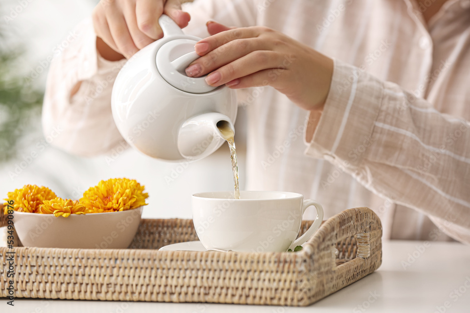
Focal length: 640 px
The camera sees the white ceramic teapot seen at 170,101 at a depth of 58 centimetres.
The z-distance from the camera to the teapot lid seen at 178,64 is 59 centimetres.
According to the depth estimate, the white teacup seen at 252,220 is 56 centimetres from the camera.
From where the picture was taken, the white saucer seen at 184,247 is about 61 centimetres away.
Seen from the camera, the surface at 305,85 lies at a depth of 68 centimetres.
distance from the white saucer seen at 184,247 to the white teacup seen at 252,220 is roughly 9 centimetres
